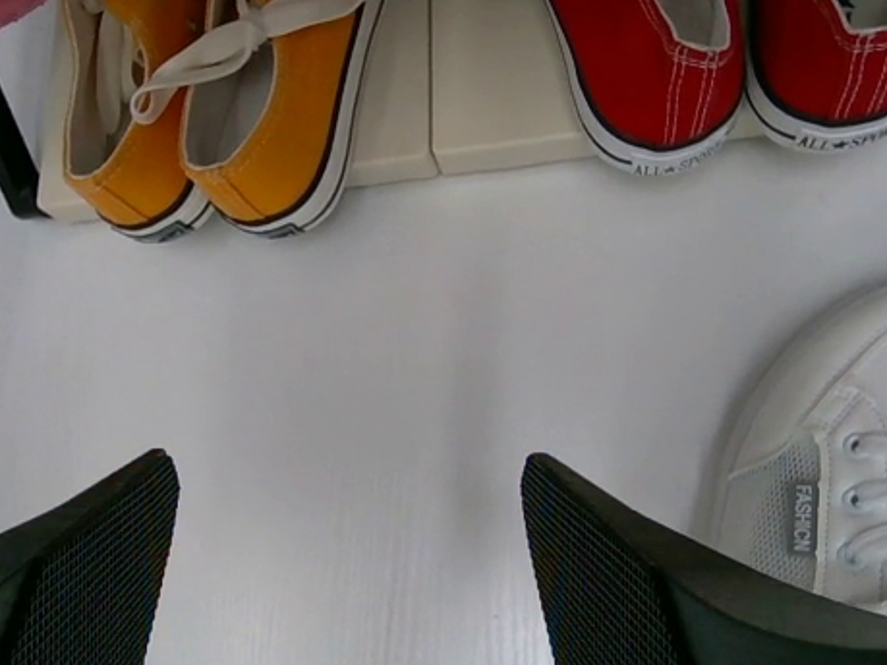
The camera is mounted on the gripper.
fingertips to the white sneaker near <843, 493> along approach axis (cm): 5.3
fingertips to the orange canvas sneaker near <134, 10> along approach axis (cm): 26.9
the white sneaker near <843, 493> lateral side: right
